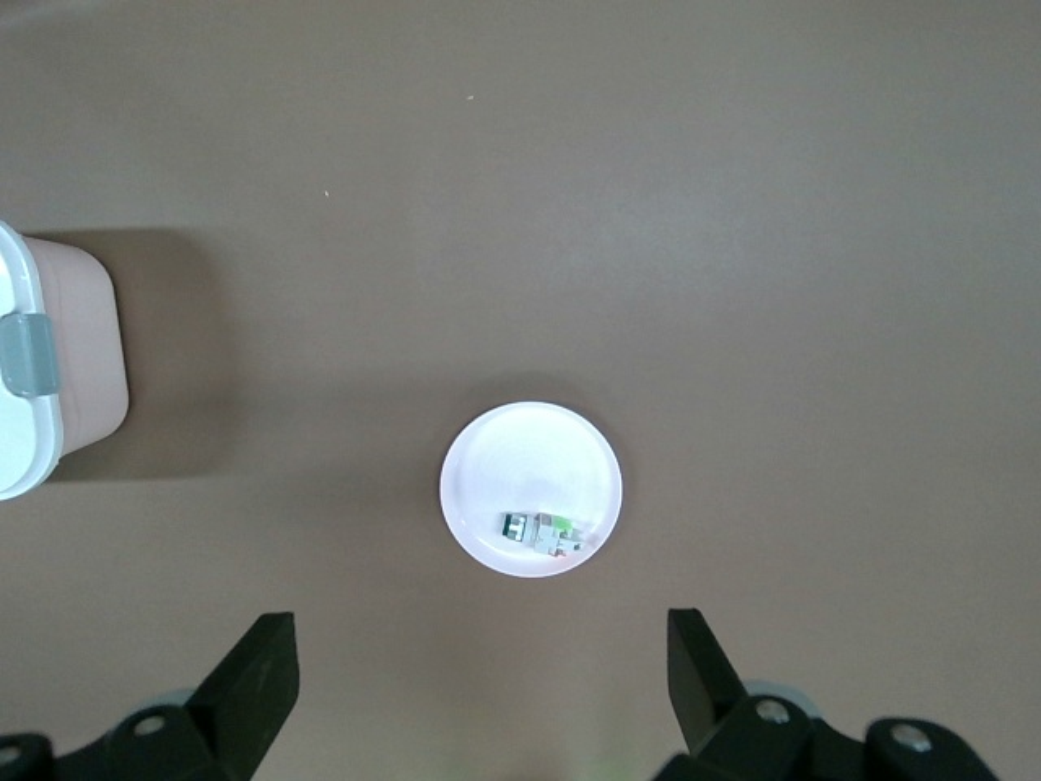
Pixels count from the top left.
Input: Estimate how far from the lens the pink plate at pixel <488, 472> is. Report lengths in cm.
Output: 64.9 centimeters.
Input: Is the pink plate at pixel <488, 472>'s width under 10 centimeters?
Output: No.
